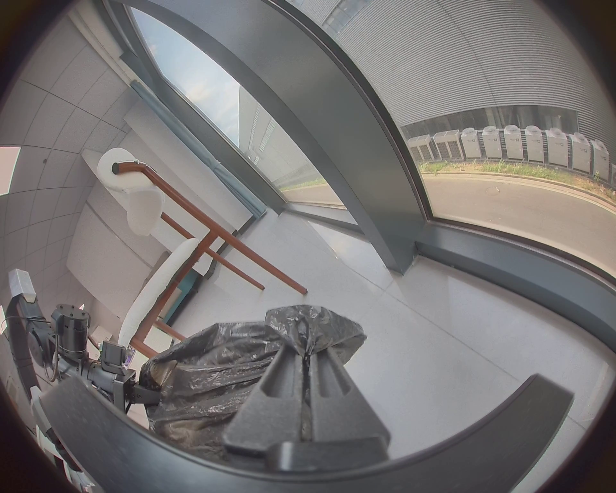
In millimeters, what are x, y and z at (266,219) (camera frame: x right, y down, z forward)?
(-502, -351, 2008)

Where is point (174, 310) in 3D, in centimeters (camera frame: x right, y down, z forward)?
(-209.1, 98.9, 208.8)

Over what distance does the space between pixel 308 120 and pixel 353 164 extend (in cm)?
10.1

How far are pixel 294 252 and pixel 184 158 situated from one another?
7.475 ft

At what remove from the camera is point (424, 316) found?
0.296 metres

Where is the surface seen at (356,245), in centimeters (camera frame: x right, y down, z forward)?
(18.2, -0.7, 60.1)

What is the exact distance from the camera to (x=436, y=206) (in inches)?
13.29

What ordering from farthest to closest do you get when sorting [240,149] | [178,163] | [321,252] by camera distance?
[178,163] → [240,149] → [321,252]

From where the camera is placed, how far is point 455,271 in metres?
0.300

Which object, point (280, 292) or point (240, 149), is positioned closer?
point (280, 292)

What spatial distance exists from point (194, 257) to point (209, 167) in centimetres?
209.9

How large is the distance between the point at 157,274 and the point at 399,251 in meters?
0.586

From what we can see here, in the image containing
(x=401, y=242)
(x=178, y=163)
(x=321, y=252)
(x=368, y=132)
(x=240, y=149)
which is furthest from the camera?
(x=178, y=163)

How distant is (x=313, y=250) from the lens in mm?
788

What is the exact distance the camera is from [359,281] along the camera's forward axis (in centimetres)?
48.8

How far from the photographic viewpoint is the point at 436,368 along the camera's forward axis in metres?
0.215

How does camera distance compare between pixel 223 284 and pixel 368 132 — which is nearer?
pixel 368 132

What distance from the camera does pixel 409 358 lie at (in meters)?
0.262

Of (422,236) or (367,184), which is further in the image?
(422,236)

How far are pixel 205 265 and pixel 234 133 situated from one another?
188.4cm

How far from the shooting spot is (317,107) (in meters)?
0.209

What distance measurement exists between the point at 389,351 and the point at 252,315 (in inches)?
25.82

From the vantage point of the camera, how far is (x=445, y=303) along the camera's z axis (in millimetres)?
280
